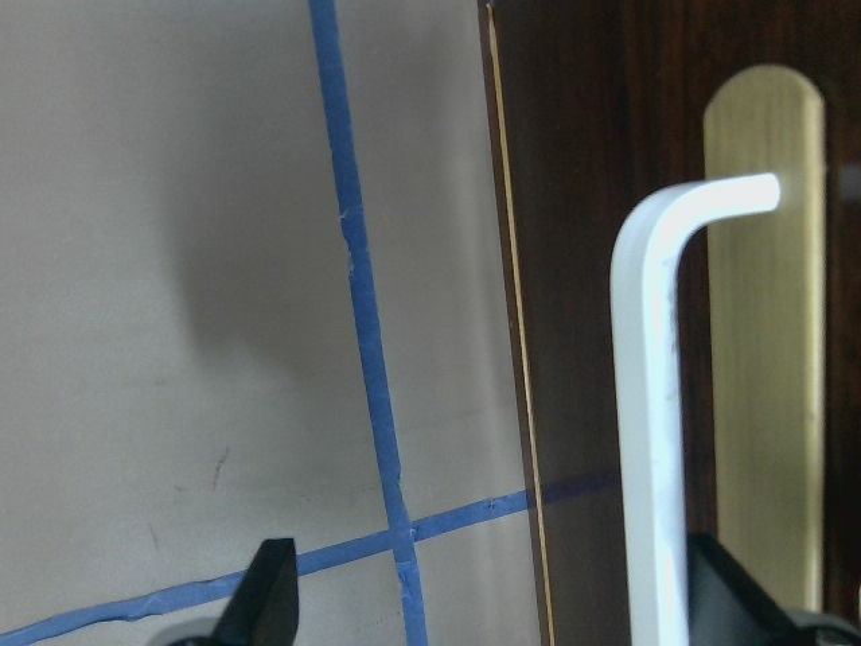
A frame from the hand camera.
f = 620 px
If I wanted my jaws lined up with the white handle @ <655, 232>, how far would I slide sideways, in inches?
1.3 inches to the right.

